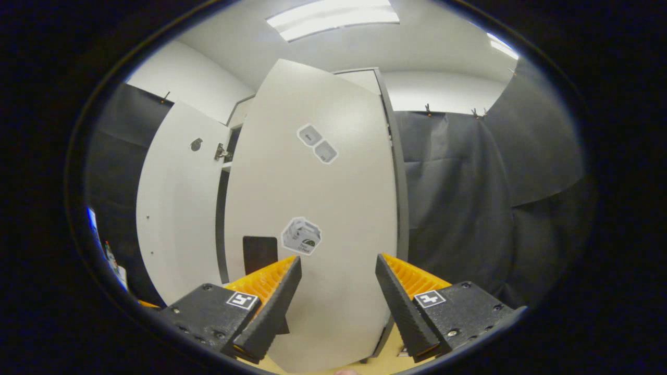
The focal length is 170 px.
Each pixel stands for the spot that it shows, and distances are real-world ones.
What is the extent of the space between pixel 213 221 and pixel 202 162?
0.195m

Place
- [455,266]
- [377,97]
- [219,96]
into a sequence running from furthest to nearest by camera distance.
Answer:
[219,96] → [455,266] → [377,97]

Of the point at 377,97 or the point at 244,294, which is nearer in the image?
the point at 244,294

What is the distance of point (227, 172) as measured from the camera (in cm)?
46.0

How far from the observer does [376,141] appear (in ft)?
0.953

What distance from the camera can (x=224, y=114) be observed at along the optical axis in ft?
4.463

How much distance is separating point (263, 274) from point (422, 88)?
1626 millimetres

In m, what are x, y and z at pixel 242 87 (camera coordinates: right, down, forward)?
(-1.198, -1.535, 1.494)

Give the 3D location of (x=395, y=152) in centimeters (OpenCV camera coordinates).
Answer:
(11.6, -8.4, 29.4)

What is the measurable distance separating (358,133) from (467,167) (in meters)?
0.758

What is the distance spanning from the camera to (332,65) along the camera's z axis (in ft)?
4.435

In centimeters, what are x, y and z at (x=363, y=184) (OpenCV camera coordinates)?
(4.7, -1.3, 26.4)

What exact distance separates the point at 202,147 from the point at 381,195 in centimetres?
48.5

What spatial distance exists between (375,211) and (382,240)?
0.057 meters

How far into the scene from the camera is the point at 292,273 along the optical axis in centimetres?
12.1

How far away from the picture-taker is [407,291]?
0.082 meters

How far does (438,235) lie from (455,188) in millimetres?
273

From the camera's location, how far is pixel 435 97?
95.3cm

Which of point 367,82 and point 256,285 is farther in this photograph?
point 367,82

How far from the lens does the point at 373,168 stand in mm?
277

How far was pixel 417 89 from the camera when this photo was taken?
102.6 cm

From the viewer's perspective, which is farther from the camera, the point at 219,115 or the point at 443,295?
the point at 219,115

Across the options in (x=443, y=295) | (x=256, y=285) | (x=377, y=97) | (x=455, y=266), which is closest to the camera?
(x=443, y=295)
